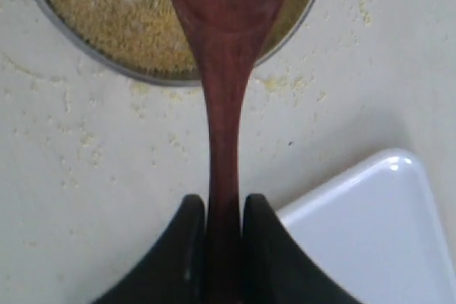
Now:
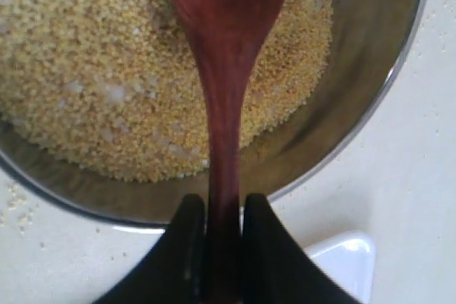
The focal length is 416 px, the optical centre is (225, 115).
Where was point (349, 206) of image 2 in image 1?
[380, 128]
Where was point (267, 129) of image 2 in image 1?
hidden
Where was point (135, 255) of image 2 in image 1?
[190, 181]
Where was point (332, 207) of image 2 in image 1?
[362, 130]
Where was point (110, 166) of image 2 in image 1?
[135, 57]
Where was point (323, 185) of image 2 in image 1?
[345, 108]
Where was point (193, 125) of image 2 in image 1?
hidden
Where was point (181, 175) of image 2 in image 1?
[192, 65]
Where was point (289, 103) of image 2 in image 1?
hidden
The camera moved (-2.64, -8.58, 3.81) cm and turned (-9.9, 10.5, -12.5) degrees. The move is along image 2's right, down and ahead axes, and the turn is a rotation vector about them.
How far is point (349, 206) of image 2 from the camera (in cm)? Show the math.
Match in image 1: (380, 128)
Lens distortion: small
With the camera's turn undone = (380, 128) rotated by (9.9, -10.5, 12.5) degrees = (300, 81)
Shift in y = 81 - 206 = -125 px
Pixels from centre = 81 - 115 = -34 px
Depth = (focal length * move down - pixels from centre * move ahead) / shift = (416 * (-8.58) - (-34) * 3.81) / (-125) = (-3569.28 - (-129.54)) / (-125) = -3439.74 / (-125) = 27.5 cm
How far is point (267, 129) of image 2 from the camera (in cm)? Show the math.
Match in image 1: hidden, so can't triangulate
Estimated depth ≈ 16.5 cm
